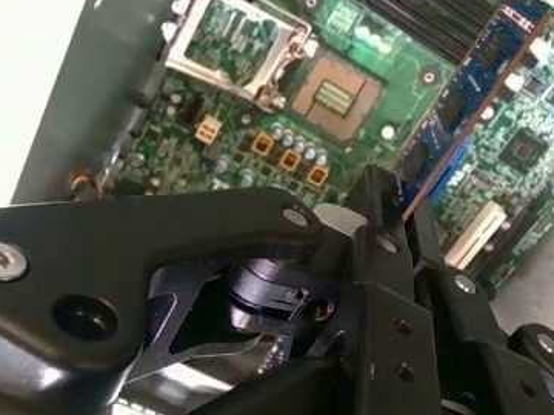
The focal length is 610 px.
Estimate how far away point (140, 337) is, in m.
0.07
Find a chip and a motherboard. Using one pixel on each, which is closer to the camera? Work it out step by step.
Chip: pixel (523, 148), depth: about 35.6 cm
Motherboard: pixel (367, 25), depth: about 32.3 cm
Depths: 32.3 < 35.6
Closer to the camera: motherboard
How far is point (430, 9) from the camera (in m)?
0.32
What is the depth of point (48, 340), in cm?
6.5
